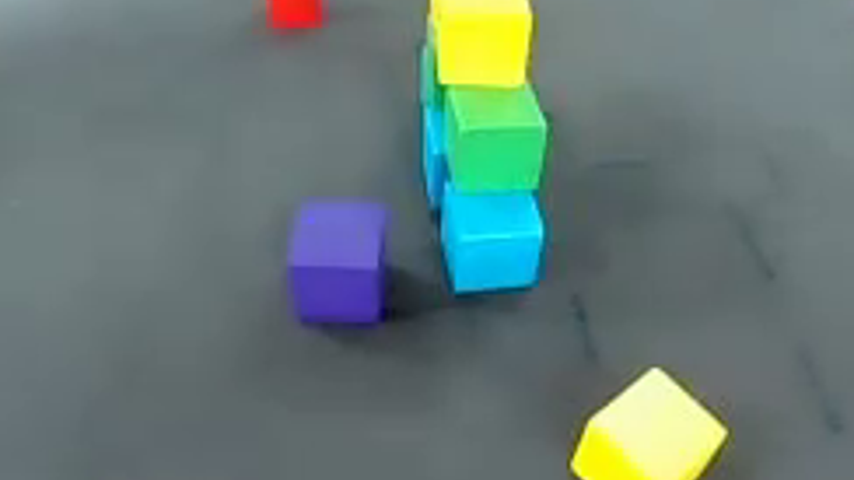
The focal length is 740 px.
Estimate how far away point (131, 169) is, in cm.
31.2
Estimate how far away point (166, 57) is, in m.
0.377
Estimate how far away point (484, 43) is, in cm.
24.2
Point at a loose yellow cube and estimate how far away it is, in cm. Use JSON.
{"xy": [649, 443], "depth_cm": 19.2}
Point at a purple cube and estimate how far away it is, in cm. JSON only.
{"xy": [337, 264], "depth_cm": 23.7}
